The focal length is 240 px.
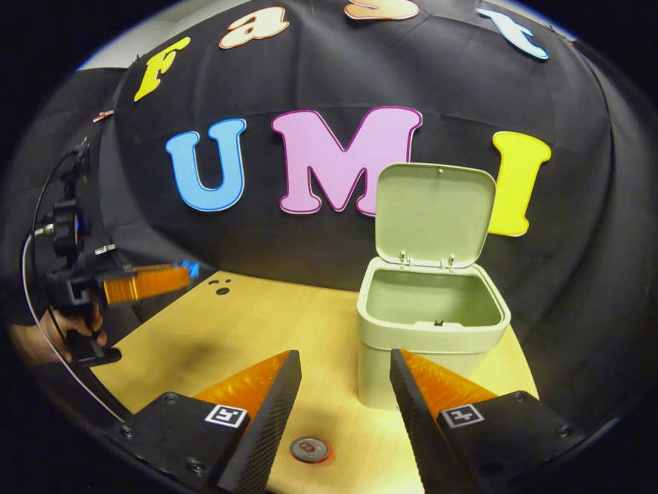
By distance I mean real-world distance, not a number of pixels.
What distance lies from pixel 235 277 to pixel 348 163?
0.671m

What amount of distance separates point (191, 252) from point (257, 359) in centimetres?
59.3

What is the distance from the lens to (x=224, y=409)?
63 millimetres

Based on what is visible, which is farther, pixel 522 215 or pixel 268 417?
pixel 522 215

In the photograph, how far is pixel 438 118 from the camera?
0.397 meters

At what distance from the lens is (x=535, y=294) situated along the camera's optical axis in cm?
51.2

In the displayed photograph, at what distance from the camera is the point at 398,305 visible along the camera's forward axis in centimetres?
45.0

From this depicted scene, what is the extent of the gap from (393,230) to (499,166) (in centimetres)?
31.9

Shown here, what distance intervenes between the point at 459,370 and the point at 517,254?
44.6 centimetres

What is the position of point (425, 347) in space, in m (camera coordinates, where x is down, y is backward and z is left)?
(0.127, -0.230, -0.107)

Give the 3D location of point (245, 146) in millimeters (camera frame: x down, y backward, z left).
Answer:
(-294, -543, 219)

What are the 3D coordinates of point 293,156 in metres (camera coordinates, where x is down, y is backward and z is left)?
(-0.243, -0.530, 0.088)

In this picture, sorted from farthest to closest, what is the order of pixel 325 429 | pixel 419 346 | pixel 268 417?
pixel 325 429 > pixel 419 346 > pixel 268 417

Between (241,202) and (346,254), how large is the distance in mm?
343

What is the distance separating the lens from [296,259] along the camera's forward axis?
0.736 metres

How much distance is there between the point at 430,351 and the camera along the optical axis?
0.230 metres

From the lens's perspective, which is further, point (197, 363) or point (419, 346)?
point (197, 363)

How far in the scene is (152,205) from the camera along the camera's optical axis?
73.2 cm

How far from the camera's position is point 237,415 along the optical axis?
2.43 inches

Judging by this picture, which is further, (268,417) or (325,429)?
(325,429)

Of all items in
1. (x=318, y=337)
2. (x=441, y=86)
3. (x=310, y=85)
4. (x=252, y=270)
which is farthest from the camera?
(x=252, y=270)

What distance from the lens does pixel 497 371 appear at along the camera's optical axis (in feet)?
1.176

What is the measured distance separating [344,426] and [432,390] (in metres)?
0.364
